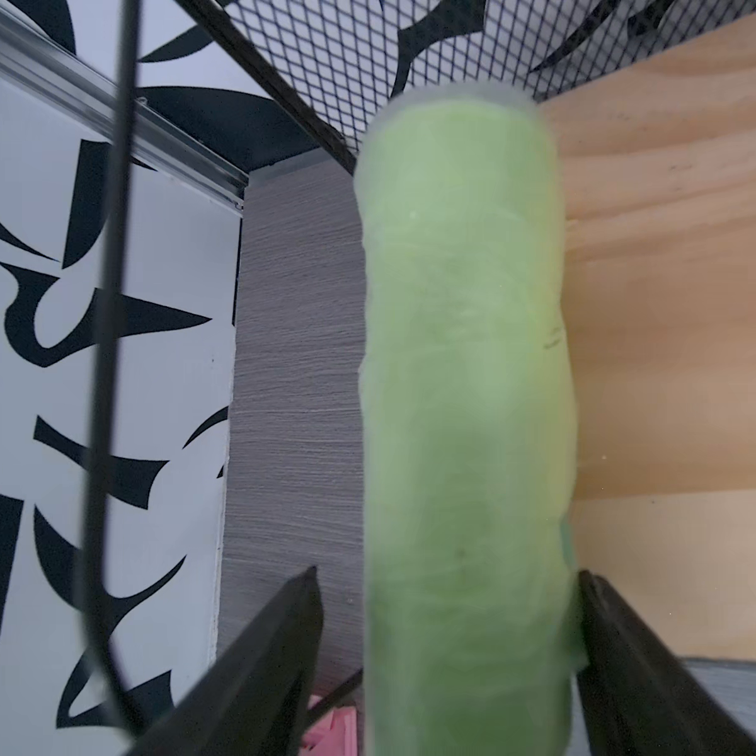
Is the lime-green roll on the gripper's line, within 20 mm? no
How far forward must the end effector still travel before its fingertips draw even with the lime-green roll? around 7 mm
